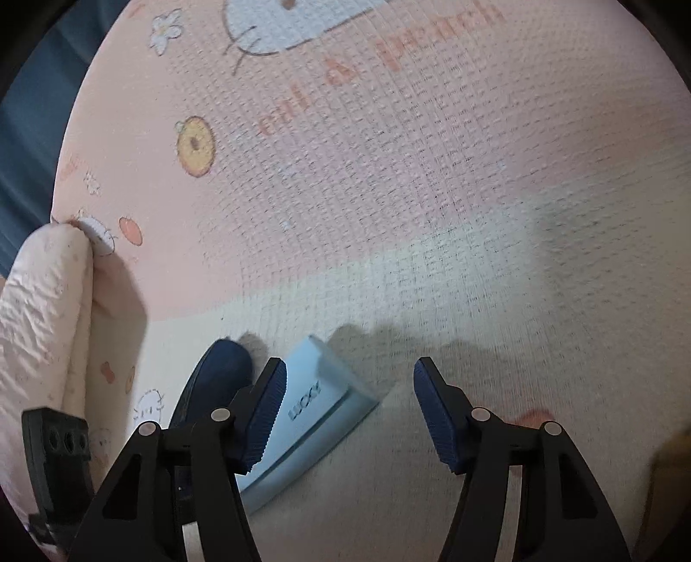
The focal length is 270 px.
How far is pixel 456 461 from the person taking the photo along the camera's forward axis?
60 mm

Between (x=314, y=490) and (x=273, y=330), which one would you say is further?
(x=273, y=330)

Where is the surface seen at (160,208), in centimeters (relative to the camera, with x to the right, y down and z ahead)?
(-22.0, -9.7, 24.9)

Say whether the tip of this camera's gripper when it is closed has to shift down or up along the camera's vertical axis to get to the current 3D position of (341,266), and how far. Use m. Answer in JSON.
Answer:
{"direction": "up", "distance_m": 0.056}

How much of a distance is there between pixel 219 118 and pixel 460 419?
0.829 feet

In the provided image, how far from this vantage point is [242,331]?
0.243 m

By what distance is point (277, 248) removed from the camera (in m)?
0.229

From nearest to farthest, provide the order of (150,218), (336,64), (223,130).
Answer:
(336,64) < (223,130) < (150,218)

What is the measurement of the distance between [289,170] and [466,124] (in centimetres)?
13.4

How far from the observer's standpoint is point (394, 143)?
0.521 ft

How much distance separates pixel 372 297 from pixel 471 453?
0.133 metres

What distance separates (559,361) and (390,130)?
17.3cm

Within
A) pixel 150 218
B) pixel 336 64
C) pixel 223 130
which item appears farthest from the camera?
pixel 150 218

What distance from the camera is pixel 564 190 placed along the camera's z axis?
0.437ft

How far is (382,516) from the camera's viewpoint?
10.7 cm

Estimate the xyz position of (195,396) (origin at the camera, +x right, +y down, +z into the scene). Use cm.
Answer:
(-11.8, 8.3, 17.3)

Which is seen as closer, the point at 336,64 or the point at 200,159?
the point at 336,64

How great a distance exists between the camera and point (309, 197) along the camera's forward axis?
0.640 ft

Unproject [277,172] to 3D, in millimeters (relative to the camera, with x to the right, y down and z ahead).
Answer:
(-54, -93, 190)

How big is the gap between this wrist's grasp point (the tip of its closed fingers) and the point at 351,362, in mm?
40

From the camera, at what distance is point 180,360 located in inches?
11.62

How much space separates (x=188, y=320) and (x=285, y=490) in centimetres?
27.9

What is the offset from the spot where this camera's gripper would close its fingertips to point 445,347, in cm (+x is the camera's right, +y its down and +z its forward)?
(5.6, -0.4, 1.2)

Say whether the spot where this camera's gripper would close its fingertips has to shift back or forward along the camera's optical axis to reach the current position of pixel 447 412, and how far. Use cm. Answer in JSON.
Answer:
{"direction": "back", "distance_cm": 5.4}

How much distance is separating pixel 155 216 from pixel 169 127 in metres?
0.122

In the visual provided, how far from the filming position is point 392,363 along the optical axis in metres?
0.153
